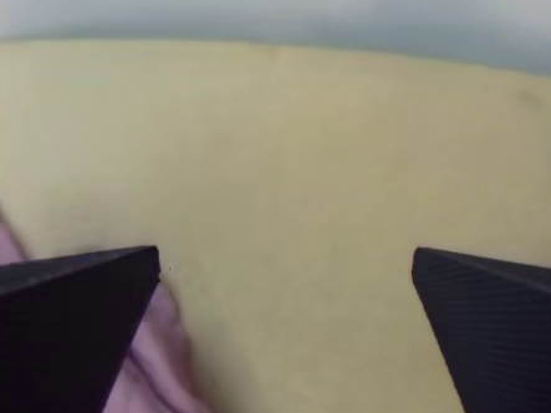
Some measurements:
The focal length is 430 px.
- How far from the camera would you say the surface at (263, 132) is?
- around 41.1 centimeters
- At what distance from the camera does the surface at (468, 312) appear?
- around 8.2 centimeters
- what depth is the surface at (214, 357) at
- around 30.5 centimeters
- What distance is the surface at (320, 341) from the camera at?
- around 30.2 centimeters
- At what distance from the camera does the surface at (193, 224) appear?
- around 36.8 centimeters
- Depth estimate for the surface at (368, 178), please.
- around 36.6 centimeters
